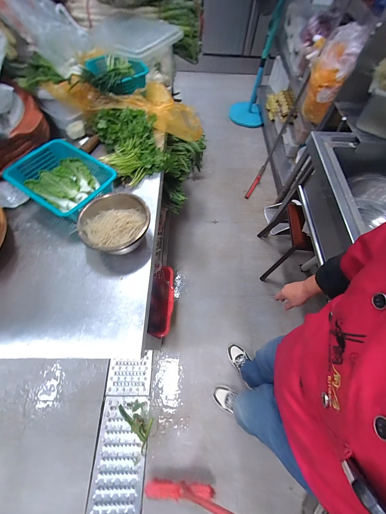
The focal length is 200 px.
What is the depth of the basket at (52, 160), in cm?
64.6
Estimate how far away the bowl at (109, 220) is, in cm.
58.3
